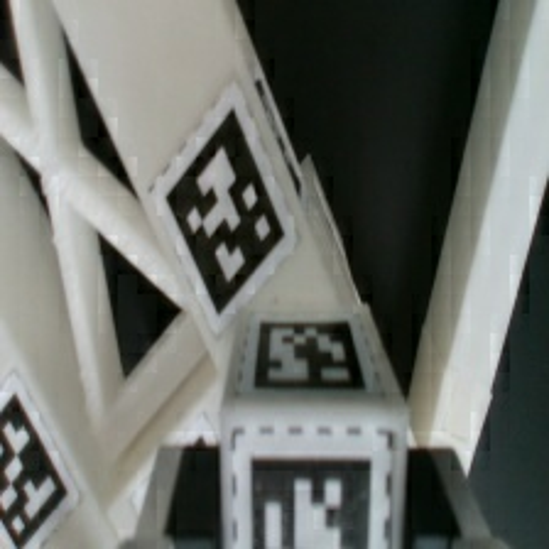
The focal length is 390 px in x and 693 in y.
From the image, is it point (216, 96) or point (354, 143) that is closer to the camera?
point (216, 96)

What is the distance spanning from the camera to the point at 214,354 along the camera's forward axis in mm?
94

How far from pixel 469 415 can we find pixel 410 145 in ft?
0.24

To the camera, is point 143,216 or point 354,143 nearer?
point 143,216

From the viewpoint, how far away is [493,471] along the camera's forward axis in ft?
0.68

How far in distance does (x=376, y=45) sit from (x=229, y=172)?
0.11 metres

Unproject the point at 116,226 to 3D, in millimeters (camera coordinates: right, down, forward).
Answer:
(-41, -6, 99)

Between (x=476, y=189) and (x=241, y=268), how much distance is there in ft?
0.40

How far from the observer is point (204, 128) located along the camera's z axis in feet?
0.28

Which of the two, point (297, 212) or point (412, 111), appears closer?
point (297, 212)

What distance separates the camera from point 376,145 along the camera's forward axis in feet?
0.60

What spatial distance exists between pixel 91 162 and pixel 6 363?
0.04 m

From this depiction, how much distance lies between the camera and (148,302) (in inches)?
7.52

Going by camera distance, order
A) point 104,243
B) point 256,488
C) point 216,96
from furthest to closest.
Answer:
point 104,243
point 216,96
point 256,488

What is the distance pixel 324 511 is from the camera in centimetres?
6.3

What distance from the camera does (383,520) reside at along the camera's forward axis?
6.4 centimetres

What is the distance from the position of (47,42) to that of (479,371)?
16.8 cm

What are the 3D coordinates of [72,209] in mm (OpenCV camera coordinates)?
(-52, -9, 98)

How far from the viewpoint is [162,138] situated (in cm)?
8.6

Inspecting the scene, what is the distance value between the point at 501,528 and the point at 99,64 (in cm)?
23.0

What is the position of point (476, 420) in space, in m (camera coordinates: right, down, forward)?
(0.087, 0.037, 0.170)

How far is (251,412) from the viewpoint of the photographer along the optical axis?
0.06 metres

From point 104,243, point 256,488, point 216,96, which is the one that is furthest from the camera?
point 104,243
